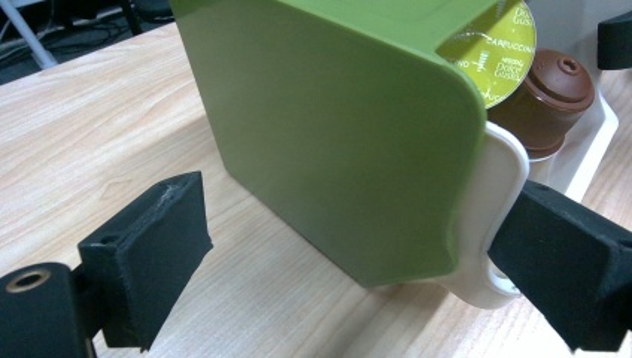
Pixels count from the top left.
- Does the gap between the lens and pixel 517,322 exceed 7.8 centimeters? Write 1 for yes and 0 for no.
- 1
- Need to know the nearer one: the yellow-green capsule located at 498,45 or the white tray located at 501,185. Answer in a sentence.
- The closer one is the white tray.
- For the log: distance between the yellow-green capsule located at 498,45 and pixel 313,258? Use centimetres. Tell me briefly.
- Close to 13.5 centimeters.
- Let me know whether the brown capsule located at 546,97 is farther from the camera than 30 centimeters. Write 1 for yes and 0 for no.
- 0
